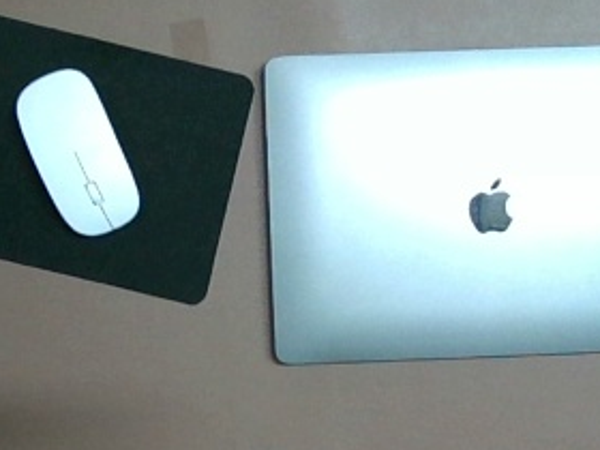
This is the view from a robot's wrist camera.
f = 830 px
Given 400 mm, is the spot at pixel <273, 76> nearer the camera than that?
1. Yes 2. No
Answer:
2
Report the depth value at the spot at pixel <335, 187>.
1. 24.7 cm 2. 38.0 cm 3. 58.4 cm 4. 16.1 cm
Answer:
3
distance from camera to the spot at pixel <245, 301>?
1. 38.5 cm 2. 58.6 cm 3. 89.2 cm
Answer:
2
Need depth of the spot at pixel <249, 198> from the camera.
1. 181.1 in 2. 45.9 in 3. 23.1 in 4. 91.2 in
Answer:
3
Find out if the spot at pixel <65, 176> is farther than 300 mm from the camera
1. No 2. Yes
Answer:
2
